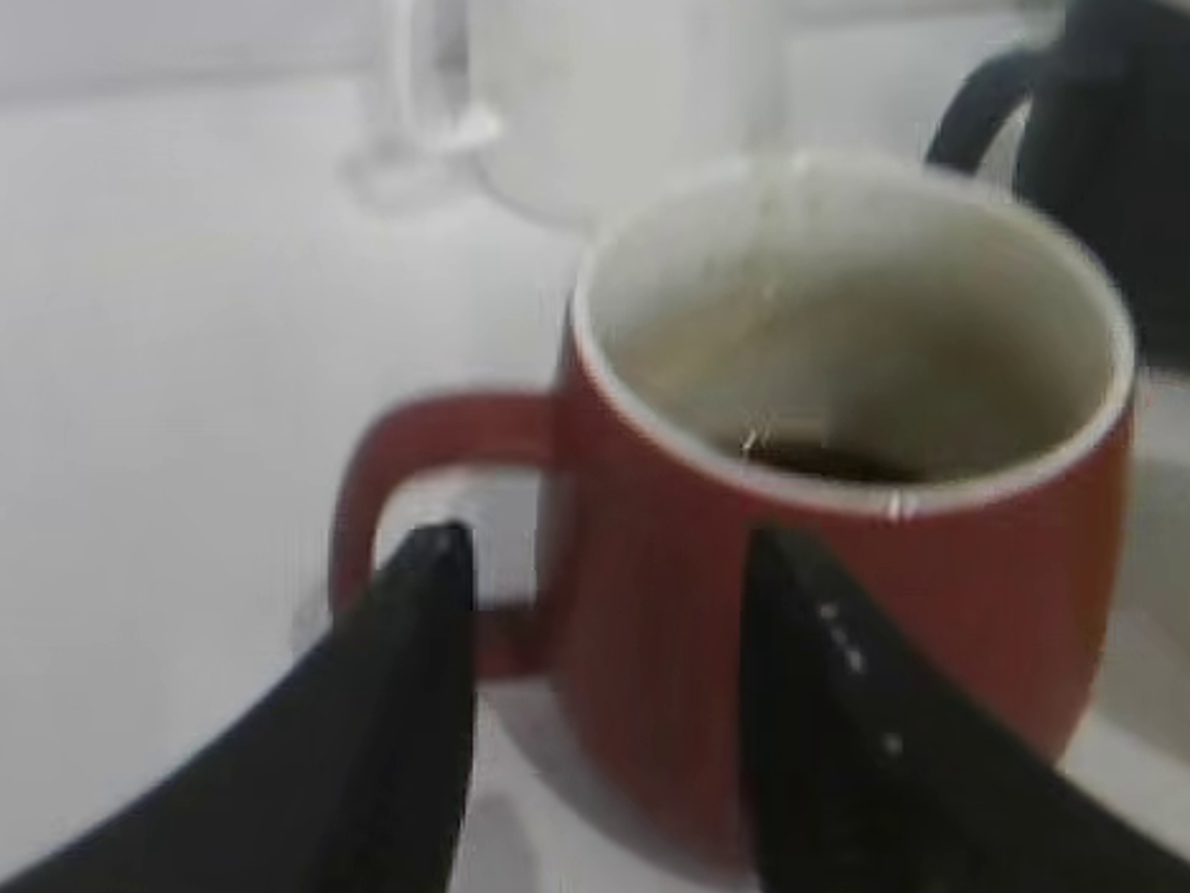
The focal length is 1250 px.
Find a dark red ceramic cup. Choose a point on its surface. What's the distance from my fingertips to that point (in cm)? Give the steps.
Where the fingertips would meet: pixel (606, 653), depth ≈ 12.0 cm
Dark red ceramic cup: pixel (891, 311), depth ≈ 21.2 cm
Ahead = object depth - fingertip depth = 21.2 - 12.0 = 9.2 cm
Right of the fingertips ≈ 5.0 cm
Down from the fingertips ≈ -3.1 cm
Distance = sqrt(ahead^2 + right^2 + down^2) = sqrt(9.2^2 + 5.0^2 + (-3.1)^2) = 10.9 cm
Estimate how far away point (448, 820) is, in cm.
10.5
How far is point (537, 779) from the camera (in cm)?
20.6
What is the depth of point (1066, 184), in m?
0.285
